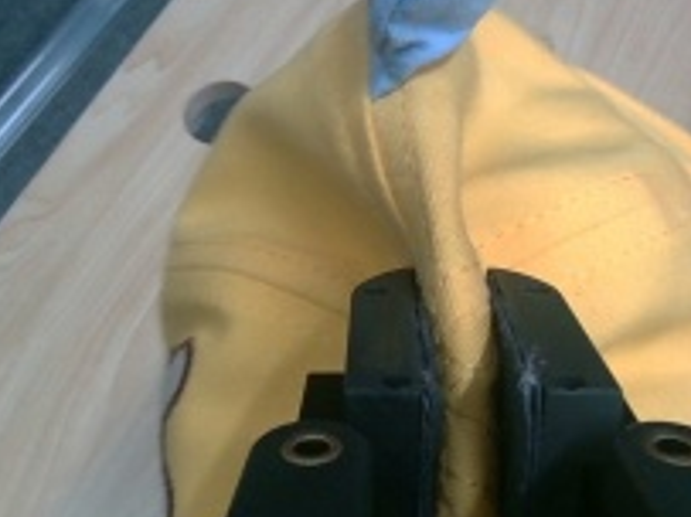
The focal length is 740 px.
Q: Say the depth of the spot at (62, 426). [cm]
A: 41.7
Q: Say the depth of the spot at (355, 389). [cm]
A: 7.9
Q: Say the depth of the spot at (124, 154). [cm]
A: 48.7
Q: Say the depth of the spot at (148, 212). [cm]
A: 46.7
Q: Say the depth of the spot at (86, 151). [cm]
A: 49.1
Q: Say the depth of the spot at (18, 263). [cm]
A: 46.3
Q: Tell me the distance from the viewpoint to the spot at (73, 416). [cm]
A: 41.9
